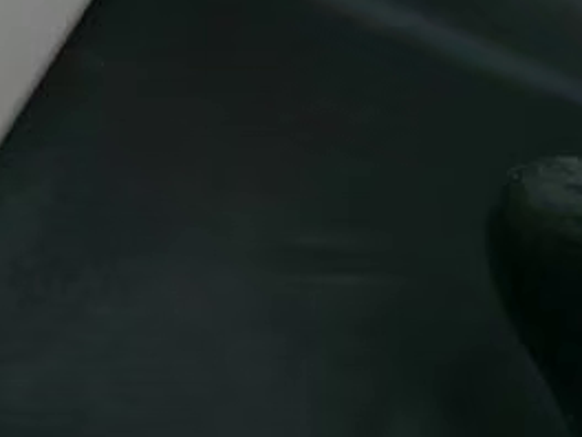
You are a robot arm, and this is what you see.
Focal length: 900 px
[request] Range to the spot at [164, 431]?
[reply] approximately 4.3 in
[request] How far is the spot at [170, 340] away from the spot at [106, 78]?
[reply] approximately 2.0 in
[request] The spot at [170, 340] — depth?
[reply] approximately 4.6 in
